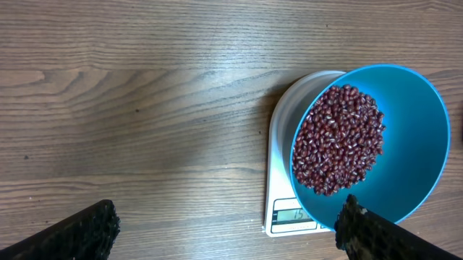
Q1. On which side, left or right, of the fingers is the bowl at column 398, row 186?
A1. Right

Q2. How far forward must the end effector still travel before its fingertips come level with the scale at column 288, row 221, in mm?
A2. Approx. 161 mm

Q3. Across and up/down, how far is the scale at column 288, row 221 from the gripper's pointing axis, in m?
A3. 0.077 m to the right; 0.179 m down

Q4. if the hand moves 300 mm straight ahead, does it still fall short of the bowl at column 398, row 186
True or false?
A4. False

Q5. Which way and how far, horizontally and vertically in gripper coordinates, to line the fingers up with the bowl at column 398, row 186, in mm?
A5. 189 mm to the right; 101 mm down

